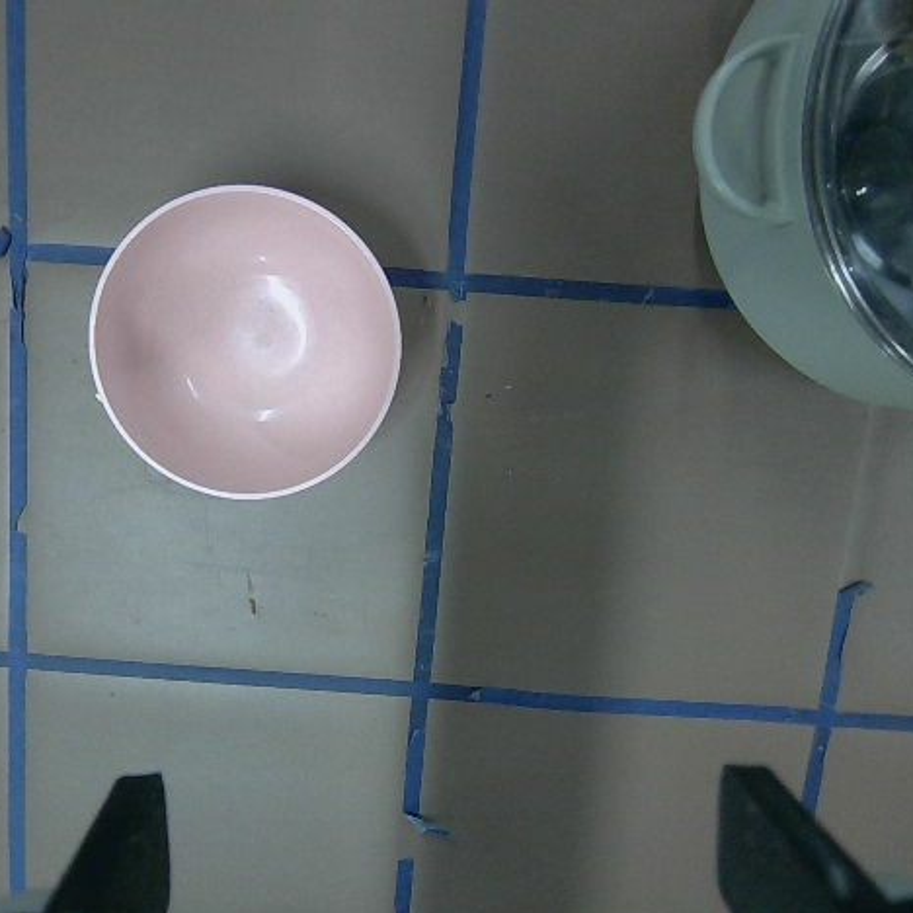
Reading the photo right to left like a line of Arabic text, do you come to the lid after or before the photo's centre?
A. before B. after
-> A
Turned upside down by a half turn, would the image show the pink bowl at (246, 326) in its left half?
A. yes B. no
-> B
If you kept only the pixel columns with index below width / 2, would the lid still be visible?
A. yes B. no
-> B
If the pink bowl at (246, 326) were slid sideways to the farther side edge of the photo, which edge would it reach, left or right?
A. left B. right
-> B
